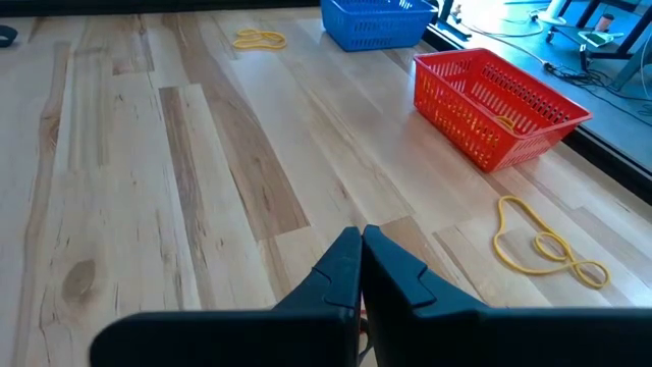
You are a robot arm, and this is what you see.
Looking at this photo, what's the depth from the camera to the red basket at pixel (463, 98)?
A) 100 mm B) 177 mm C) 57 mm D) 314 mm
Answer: D
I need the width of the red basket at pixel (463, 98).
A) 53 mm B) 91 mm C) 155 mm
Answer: C
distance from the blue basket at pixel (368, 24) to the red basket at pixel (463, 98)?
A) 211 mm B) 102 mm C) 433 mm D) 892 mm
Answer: A
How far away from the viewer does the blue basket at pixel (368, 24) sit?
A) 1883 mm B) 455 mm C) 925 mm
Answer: B
